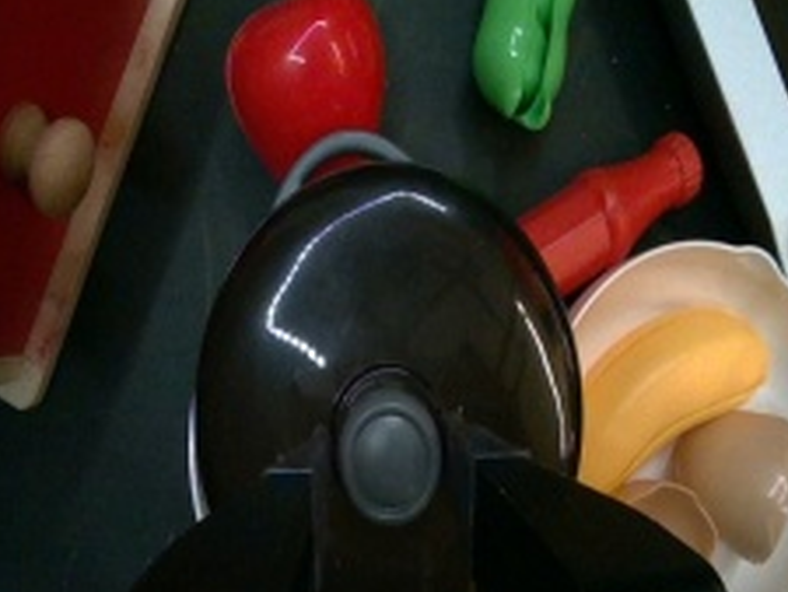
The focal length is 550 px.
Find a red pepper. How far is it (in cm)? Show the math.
Pixel: (306, 64)
Edge pixels: (227, 96), (375, 22)
Span in the image = √((375 - 227)² + (96 - 22)²) = 165 px
Physical span ≈ 5.1 cm
Distance from the camera = focal length × physical span / span in the image = 550 × 5.1 / 165 = 17.0 cm
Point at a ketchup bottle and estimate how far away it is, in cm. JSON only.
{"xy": [618, 208], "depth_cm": 19.4}
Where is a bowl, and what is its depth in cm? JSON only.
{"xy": [723, 288], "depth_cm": 20.2}
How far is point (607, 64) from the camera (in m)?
0.216
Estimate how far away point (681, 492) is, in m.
0.200
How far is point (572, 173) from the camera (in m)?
0.218
